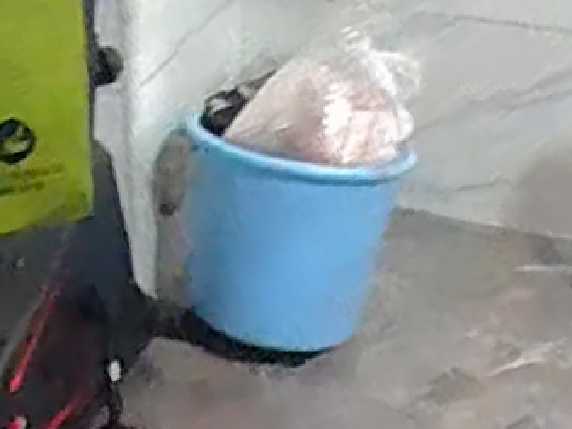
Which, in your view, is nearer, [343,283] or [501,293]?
[343,283]

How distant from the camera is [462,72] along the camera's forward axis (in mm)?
1799

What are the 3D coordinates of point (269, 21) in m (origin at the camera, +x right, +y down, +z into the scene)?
(-0.029, -0.339, 1.900)

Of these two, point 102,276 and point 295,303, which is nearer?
point 102,276

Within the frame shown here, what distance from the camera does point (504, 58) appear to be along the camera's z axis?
1.790 metres

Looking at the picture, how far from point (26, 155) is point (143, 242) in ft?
2.818

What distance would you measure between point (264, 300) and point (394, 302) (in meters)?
0.276

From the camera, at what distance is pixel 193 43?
1903 millimetres

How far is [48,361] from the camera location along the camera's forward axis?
1.280 metres

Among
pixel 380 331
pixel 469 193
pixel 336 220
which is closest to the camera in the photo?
pixel 336 220

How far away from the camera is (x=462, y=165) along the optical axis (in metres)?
1.913

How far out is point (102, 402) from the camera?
1369 millimetres

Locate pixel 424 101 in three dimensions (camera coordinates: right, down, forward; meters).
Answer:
(0.231, -0.190, 1.831)

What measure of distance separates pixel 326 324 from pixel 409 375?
0.144 metres

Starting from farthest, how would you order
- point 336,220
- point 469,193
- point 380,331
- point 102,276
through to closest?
point 469,193 > point 380,331 > point 336,220 > point 102,276

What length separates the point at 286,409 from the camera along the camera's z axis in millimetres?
1578

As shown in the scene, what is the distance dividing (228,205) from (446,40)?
46.4cm

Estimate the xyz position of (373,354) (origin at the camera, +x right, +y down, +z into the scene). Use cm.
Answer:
(12.9, 20.7, 166.1)

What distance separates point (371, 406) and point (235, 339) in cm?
21.6

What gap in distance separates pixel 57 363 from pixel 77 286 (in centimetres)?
9.8

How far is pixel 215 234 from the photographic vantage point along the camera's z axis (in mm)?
1589

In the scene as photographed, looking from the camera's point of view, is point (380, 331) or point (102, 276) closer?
point (102, 276)

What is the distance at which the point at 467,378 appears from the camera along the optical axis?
64.52 inches
